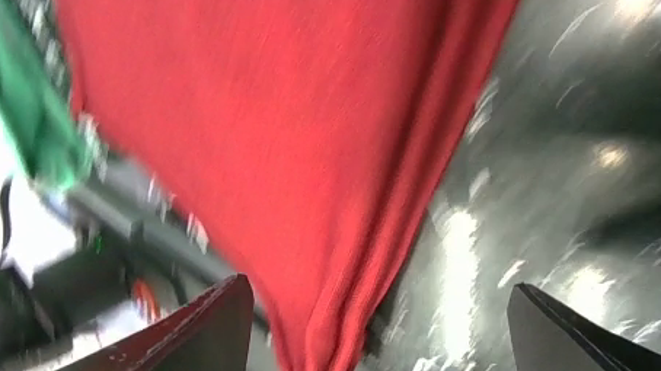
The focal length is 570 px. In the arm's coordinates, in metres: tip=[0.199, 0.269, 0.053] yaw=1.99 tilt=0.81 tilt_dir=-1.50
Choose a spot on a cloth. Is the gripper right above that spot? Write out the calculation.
Cloth: pixel (283, 31)
Going straight down, the gripper lands at: (475, 225)
Error right in the image ≈ -0.075 m
Error up in the image ≈ 0.045 m
Image right, in the arm's axes = (cos(yaw), sin(yaw)) = (cos(1.99), sin(1.99)) = (-0.407, 0.913)
Image up, in the arm's axes = (-sin(yaw), cos(yaw)) = (-0.913, -0.407)
Move = error right · image right + error up · image up = -0.075 · (-0.407, 0.913) + 0.045 · (-0.913, -0.407) = (-0.011, -0.087) m
Goal = tip + move = (0.199, 0.269) + (-0.011, -0.087) = (0.188, 0.182) m
Length of the move = √((-0.011)² + (-0.087)²) = 0.088 m
Lined up (within 0.02 m)? 0.088 ≥ 0.02, so no
